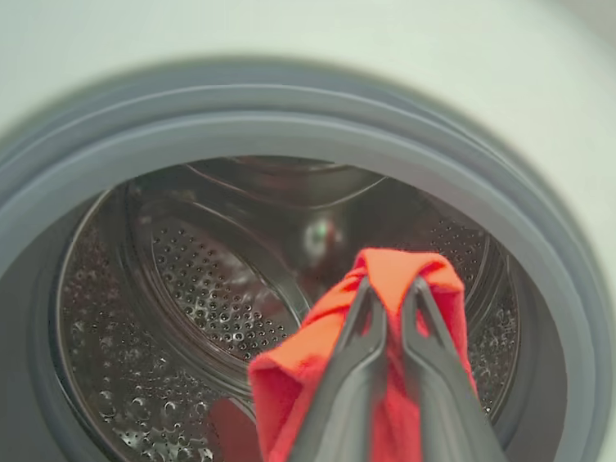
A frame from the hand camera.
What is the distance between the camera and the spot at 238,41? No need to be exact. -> 11 centimeters.
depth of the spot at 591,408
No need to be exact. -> 15 centimeters.
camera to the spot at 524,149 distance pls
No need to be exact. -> 12 centimeters.
